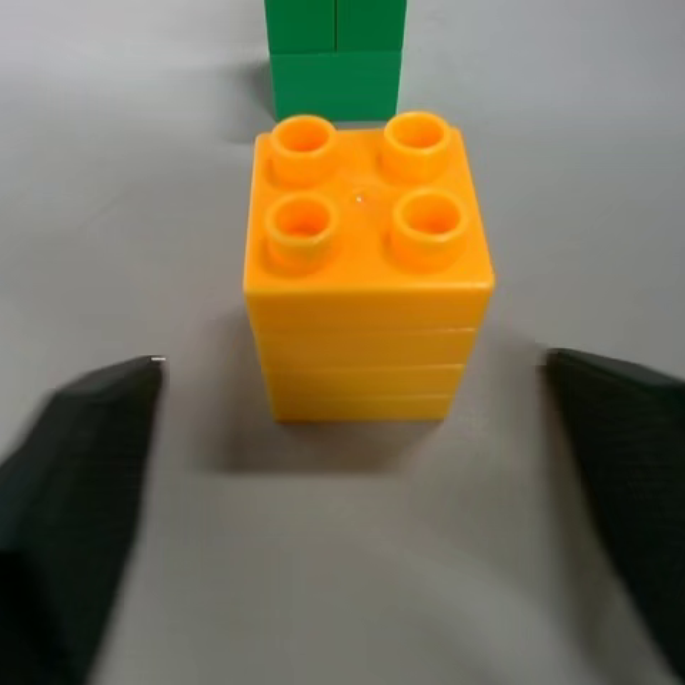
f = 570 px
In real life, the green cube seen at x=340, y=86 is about 3 centimetres long.
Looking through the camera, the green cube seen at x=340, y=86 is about 13 centimetres away.
